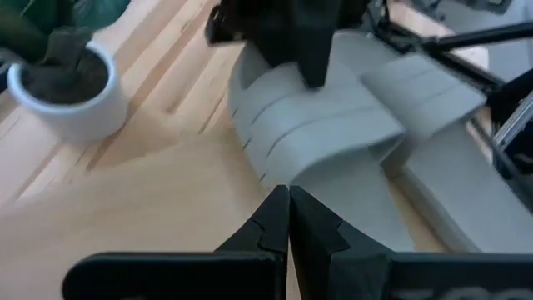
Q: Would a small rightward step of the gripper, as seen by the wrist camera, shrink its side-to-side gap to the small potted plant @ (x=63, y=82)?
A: No.
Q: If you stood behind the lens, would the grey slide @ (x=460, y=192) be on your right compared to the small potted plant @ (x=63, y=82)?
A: Yes.
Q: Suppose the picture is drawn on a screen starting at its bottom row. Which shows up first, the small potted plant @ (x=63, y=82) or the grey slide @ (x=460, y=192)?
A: The grey slide.
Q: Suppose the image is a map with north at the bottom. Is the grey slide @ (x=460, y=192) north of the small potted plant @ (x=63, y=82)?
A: Yes.
